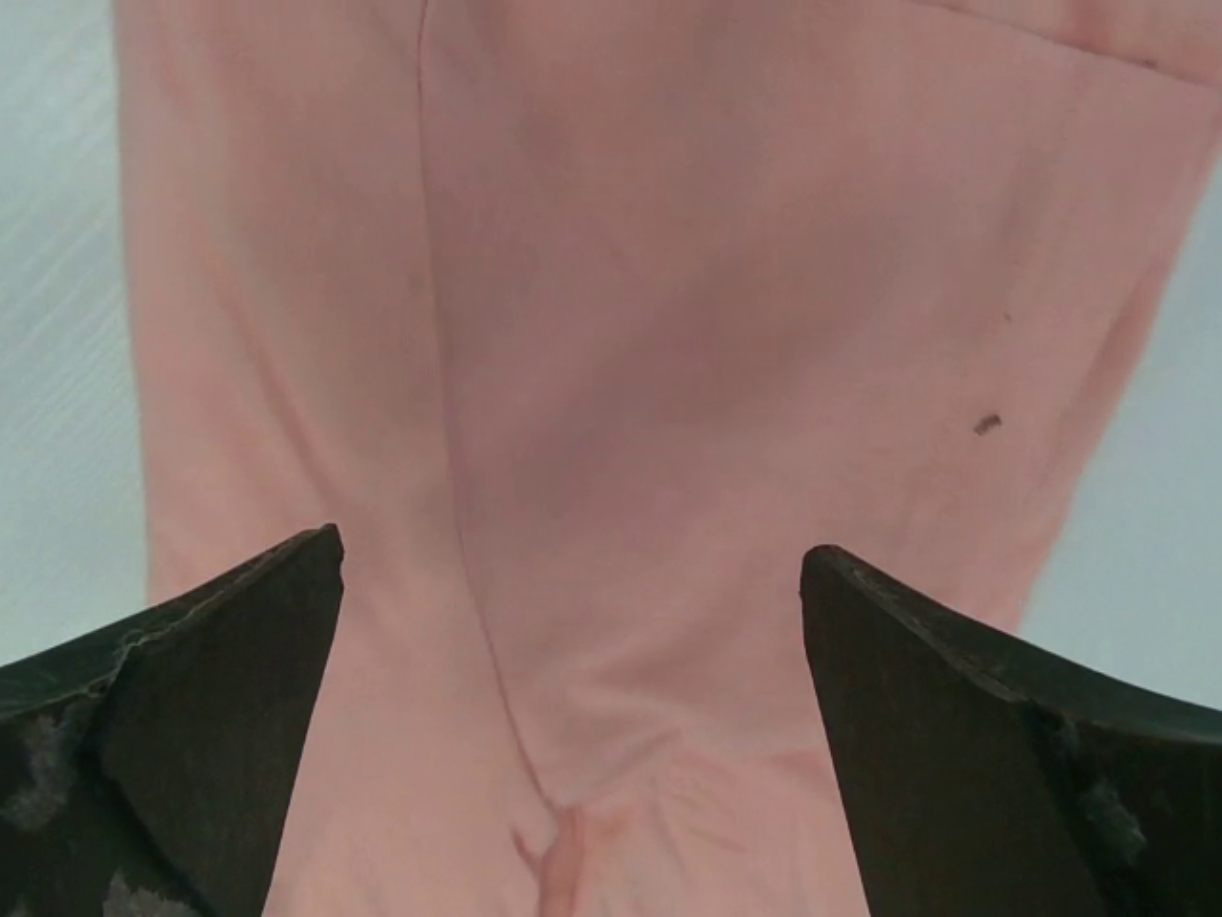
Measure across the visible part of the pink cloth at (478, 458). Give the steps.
Real size ≈ 23.7 cm
Opposite edges: (146, 458), (1085, 458)
Apparent size = 1085 − 146 = 939 px
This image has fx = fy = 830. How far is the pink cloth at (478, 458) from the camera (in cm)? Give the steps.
Distance from the camera = focal length × real size / apparent size = 830 × 23.7 / 939 = 20.9 cm
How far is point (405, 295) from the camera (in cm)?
19.0
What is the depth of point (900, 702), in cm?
10.2
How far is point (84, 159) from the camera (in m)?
0.18
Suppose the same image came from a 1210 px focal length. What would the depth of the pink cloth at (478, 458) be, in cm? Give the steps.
Distance from the camera = focal length × real size / apparent size = 1210 × 23.7 / 939 = 30.5 cm
